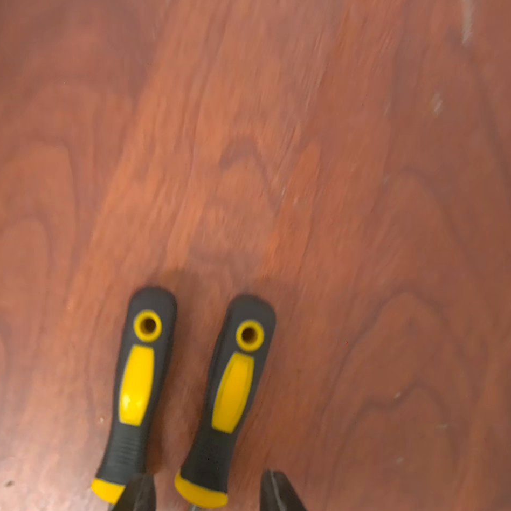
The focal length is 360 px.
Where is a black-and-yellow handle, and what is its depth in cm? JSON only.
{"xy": [143, 361], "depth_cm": 10.7}
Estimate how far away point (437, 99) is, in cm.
13.1
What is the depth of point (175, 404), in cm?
12.1
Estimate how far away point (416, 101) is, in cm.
13.1
